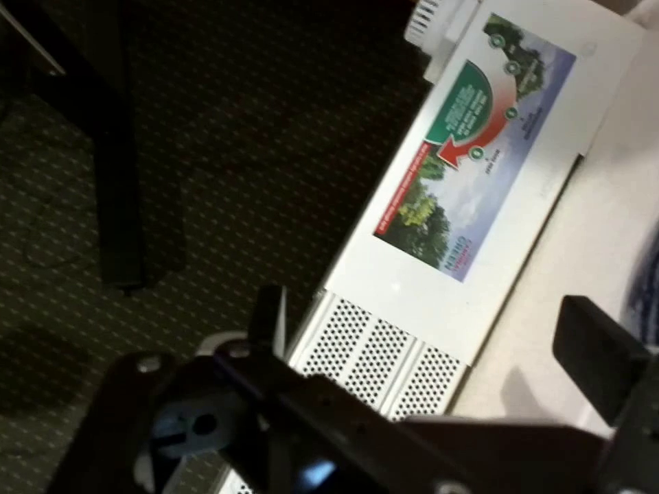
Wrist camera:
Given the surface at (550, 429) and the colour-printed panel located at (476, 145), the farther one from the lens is the colour-printed panel located at (476, 145).
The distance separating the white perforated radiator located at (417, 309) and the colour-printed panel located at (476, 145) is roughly 5.4 in.
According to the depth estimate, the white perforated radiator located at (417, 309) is 14.9 in from the camera.
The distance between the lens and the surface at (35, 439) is 37.3 in.
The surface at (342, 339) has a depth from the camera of 14.7 in.
